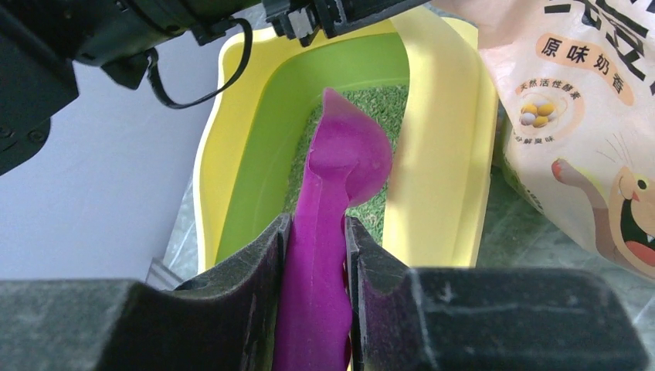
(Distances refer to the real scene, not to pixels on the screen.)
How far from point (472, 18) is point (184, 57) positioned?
0.563 metres

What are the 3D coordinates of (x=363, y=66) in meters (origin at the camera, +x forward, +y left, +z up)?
(0.390, -0.035, 0.137)

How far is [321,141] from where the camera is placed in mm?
173

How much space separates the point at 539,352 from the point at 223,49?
358 mm

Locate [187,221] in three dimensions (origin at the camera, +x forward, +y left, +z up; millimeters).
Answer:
(602, 264, -67)

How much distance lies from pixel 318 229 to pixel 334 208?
15 mm

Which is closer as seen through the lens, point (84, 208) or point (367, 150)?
point (367, 150)

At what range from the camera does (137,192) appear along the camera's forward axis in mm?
588

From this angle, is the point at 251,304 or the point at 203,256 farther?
the point at 203,256

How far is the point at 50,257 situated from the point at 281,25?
1.939 ft

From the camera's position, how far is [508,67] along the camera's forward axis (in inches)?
7.25

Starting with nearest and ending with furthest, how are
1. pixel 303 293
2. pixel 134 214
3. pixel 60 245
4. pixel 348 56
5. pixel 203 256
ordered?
pixel 303 293
pixel 203 256
pixel 348 56
pixel 60 245
pixel 134 214

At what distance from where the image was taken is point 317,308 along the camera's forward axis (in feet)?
0.333

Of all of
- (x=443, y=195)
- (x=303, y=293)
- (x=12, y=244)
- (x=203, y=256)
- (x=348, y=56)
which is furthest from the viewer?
(x=12, y=244)

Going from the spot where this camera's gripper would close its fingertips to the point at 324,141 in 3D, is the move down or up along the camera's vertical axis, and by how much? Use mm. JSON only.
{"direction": "up", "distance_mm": 40}

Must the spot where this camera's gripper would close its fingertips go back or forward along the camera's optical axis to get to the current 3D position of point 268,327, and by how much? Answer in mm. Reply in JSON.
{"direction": "back", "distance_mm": 47}

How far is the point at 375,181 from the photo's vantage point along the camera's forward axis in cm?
17.5

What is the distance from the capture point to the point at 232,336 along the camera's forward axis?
0.227 feet

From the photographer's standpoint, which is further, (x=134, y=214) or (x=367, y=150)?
(x=134, y=214)

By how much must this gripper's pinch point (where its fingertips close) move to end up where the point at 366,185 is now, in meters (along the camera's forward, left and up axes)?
(0.021, -0.022, 0.018)

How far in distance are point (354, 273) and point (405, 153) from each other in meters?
0.113

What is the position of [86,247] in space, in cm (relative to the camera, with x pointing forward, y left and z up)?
(54.4, 40.6, -10.4)

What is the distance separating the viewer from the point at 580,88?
162 millimetres

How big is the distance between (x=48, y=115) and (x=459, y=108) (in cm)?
22.6

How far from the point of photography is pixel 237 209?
40.4 centimetres

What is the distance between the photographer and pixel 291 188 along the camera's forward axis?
1.447 ft

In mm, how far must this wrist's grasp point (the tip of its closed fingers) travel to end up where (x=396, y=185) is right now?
69
